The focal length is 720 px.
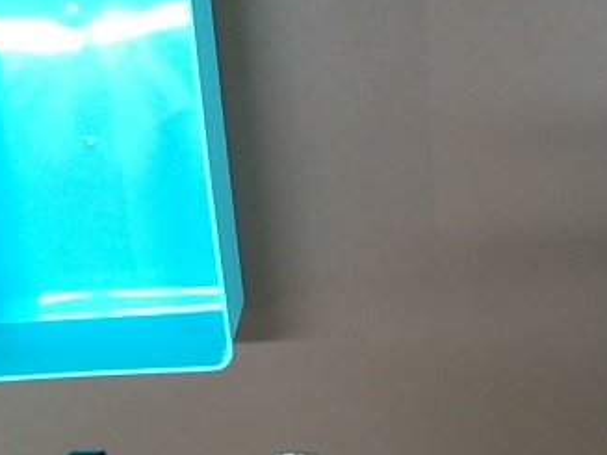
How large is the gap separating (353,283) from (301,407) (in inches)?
4.89

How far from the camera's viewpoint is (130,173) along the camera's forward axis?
0.608 metres

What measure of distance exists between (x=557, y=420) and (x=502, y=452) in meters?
0.057

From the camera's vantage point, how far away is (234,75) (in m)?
0.580

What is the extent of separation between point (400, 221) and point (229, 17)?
21.2cm

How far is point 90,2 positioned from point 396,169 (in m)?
0.276

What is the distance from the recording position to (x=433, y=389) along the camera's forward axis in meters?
0.623

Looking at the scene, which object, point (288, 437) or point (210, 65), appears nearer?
point (210, 65)

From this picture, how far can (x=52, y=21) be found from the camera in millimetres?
586

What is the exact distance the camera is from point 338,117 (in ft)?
1.901

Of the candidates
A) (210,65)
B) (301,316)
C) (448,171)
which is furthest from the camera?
(301,316)

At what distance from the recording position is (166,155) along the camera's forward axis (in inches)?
23.68

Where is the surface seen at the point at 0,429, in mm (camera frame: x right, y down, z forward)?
(-271, 183, 672)

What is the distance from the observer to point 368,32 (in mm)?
562

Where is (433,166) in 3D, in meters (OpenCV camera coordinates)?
(0.106, -0.050, 0.580)

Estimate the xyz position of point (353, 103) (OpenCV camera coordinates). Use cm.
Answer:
(4.1, -10.0, 57.5)

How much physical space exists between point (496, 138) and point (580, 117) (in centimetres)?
6.9

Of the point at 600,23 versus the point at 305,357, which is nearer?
the point at 600,23

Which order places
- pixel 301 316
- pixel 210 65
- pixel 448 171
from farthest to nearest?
pixel 301 316 → pixel 448 171 → pixel 210 65

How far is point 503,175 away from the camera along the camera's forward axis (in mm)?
576

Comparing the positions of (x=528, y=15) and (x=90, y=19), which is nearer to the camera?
(x=528, y=15)

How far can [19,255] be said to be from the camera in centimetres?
63.4

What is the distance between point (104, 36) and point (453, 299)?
14.02 inches
